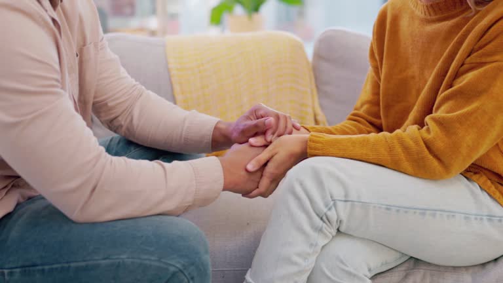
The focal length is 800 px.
range to the yellow throw blanket at pixel (243,75) - 7 ft
